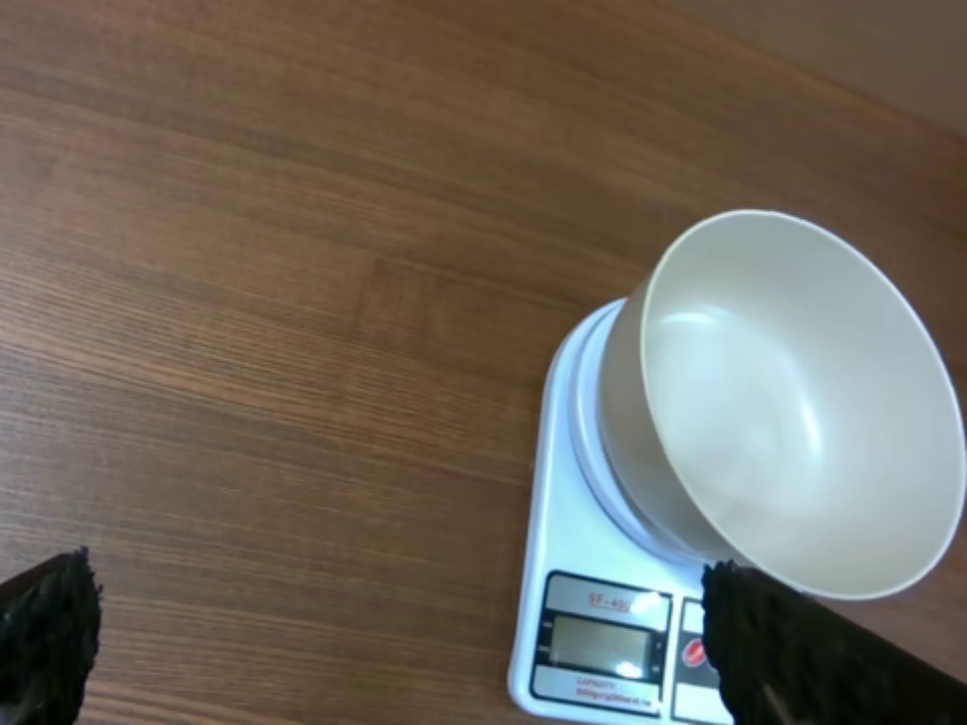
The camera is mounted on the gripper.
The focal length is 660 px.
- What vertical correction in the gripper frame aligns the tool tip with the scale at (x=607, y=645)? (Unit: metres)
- Down by 0.174 m
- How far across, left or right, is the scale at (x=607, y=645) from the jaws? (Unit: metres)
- Right by 0.087 m
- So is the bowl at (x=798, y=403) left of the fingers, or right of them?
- Right
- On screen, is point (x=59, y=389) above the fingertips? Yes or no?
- Yes
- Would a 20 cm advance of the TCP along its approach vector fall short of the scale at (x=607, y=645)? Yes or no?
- No
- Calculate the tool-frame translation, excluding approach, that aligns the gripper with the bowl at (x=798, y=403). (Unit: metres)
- Right by 0.200 m / down by 0.096 m
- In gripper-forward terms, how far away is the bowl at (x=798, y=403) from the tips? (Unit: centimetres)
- 22.6 cm
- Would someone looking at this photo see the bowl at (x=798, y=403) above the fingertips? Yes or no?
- Yes
